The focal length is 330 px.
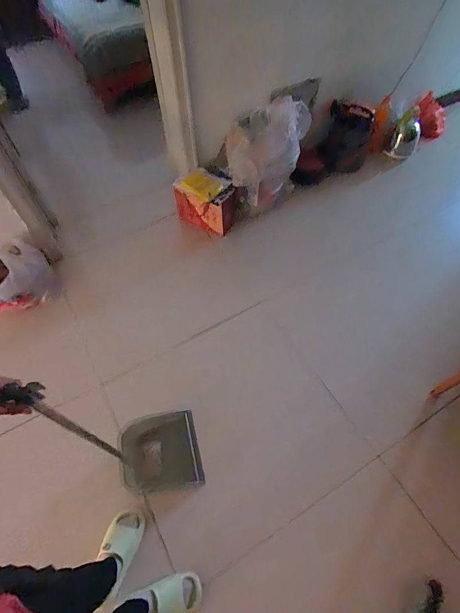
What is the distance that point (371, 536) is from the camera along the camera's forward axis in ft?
3.695

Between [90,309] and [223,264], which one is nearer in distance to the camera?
[90,309]

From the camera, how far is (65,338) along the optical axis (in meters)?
1.637

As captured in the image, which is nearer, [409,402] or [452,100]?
[409,402]

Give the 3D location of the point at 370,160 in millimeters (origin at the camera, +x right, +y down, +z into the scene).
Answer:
(856, -890, 2038)

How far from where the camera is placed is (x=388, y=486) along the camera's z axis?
1185 mm

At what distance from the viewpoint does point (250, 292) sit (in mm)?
1744

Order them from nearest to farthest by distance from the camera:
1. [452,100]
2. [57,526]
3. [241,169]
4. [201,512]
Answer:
1. [57,526]
2. [201,512]
3. [241,169]
4. [452,100]

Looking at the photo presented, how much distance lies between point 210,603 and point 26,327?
4.405 ft

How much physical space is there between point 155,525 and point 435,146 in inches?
86.68

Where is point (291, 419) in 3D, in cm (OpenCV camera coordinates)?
(25.5, 47.4, 139.9)

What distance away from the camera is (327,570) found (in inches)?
42.40

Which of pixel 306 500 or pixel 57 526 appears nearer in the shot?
pixel 57 526

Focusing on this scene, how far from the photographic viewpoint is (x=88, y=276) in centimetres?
170.4

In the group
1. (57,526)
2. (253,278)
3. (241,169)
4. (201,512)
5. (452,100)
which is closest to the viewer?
(57,526)

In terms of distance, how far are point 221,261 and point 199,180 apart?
1.463 ft

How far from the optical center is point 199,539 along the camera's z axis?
43.64 inches

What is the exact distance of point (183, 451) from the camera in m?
1.218

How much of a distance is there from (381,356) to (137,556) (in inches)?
62.13

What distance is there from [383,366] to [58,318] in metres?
1.782

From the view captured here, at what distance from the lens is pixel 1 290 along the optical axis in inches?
55.50

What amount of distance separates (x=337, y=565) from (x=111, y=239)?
1.720 meters

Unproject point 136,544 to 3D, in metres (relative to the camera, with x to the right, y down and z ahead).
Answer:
(-0.297, 0.756, 1.064)
